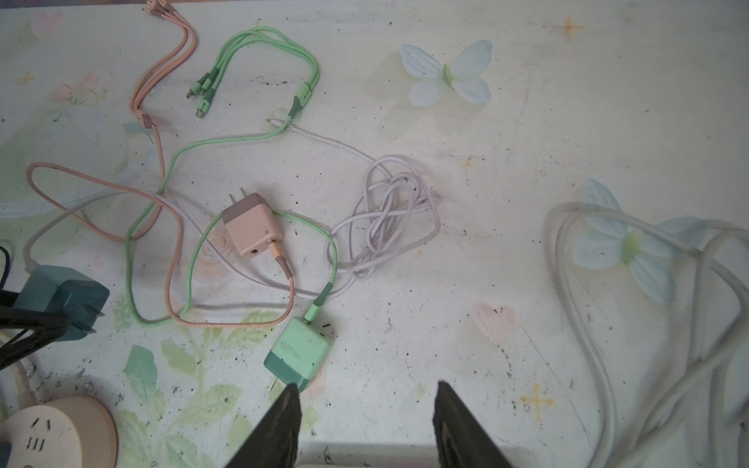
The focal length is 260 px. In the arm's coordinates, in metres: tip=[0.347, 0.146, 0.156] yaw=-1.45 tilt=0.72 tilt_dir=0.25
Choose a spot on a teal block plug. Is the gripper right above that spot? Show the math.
Teal block plug: pixel (297, 355)
Spot straight below the gripper: (383, 349)
Error right in the image ≈ -0.069 m
Error up in the image ≈ -0.002 m
Image right, in the arm's axes = (cos(yaw), sin(yaw)) = (cos(-1.45), sin(-1.45)) = (0.121, -0.993)
Image up, in the arm's axes = (-sin(yaw), cos(yaw)) = (0.993, 0.121)
Move = error right × image right + error up × image up = -0.069 × (0.121, -0.993) + (-0.002) × (0.993, 0.121) = (-0.010, 0.068) m
Target = tip + move = (0.347, 0.146) + (-0.010, 0.068) = (0.337, 0.214) m
Distance to move = √((-0.010)² + 0.068²) = 0.069 m
Lined up (within 0.02 m)? 0.069 ≥ 0.02, so no
